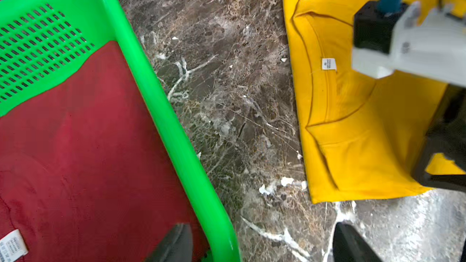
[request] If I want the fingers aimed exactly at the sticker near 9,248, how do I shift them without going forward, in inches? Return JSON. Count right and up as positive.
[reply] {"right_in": -9.4, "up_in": -5.3}
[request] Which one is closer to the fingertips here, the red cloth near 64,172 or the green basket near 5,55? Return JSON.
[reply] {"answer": "red cloth"}
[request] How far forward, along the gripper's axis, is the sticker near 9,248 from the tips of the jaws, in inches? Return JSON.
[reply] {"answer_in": 3.2}
